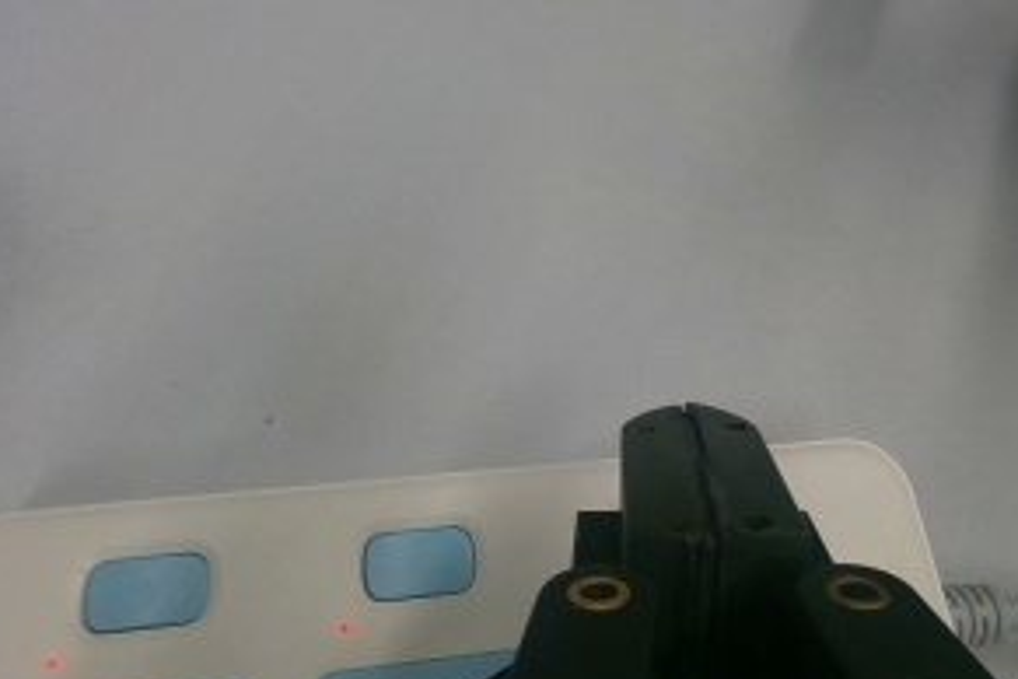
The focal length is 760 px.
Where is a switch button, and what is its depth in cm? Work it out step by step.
Location: (421, 565)
Edges: (366, 569), (473, 557)
Size in pixels = √((473 - 366)² + (569 - 557)²) = 108 px
Real size ≈ 1.8 cm
Depth = focal length · real size / size in pixels = 760 · 1.8 / 108 = 12.7 cm
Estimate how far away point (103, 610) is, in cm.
11.8
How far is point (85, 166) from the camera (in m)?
0.18
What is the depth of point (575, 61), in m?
0.21
